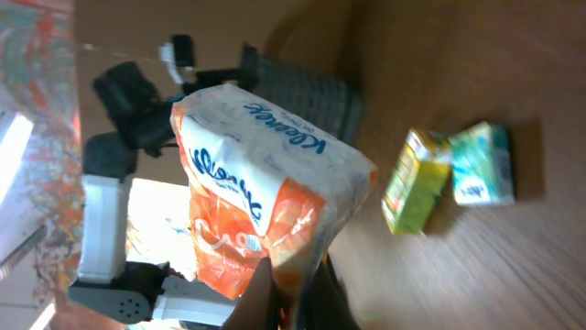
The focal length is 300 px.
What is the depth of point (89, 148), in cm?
43.9
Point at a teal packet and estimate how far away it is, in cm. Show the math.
Location: (481, 165)
Edges: (477, 124), (484, 205)
Size in pixels = sqrt((484 - 477)**2 + (205 - 124)**2) = 81 px
Real size ~ 8.2 cm
Depth = focal length * real size / size in pixels = 300 * 8.2 / 81 = 30.4 cm
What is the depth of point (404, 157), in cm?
38.3
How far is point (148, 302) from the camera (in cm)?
48.7
